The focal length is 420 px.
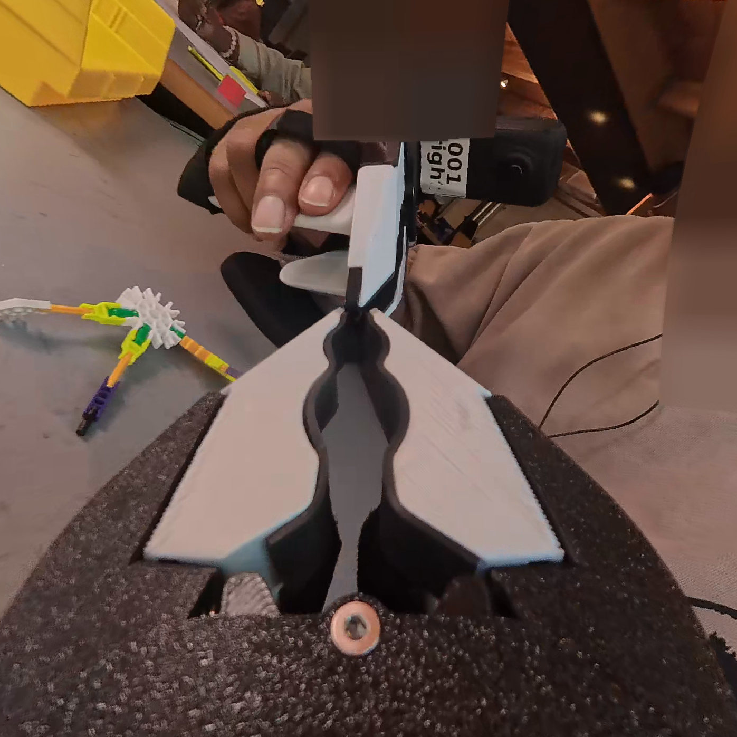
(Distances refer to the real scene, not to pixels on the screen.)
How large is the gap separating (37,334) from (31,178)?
13.9 centimetres

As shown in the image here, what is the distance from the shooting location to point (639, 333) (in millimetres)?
303

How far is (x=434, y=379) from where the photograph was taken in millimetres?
102

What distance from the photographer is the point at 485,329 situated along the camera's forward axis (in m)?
0.419

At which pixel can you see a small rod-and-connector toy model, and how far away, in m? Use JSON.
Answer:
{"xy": [142, 329], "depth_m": 0.220}

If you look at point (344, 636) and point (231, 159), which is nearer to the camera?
point (344, 636)

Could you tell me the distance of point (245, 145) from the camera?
8.02 inches

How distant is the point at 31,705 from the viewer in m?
0.049

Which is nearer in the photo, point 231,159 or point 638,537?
point 638,537

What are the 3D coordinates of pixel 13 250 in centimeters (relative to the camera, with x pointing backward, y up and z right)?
(-20.9, 5.9, -17.7)

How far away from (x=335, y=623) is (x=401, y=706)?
0.012 meters

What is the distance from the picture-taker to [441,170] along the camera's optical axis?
256mm

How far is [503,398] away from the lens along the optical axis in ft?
0.320

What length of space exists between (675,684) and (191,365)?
24.7 centimetres

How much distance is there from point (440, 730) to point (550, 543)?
0.105ft

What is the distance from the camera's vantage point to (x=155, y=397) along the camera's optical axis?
8.41 inches

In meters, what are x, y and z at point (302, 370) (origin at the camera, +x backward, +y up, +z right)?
(-0.104, 0.000, -0.016)
